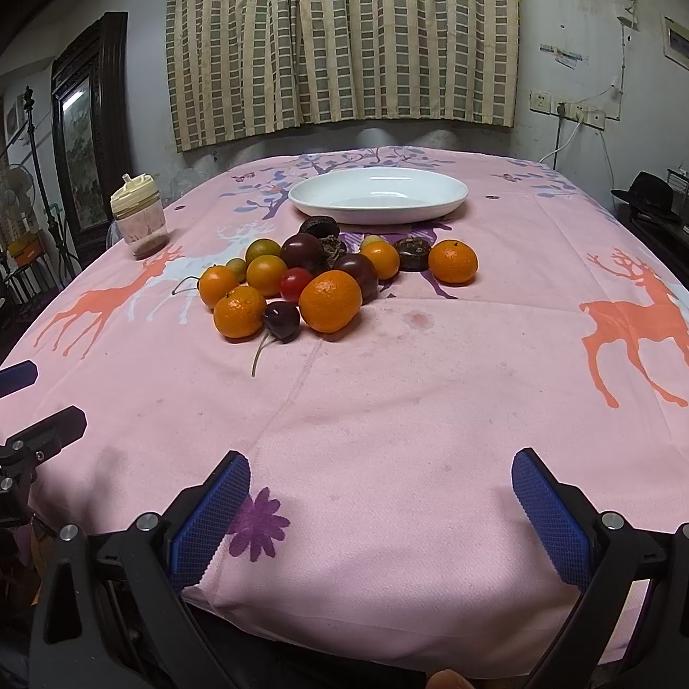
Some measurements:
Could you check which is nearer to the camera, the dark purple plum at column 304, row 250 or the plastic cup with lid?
the dark purple plum
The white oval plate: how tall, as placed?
about 50 millimetres
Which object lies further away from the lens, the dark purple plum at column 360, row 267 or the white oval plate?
the white oval plate
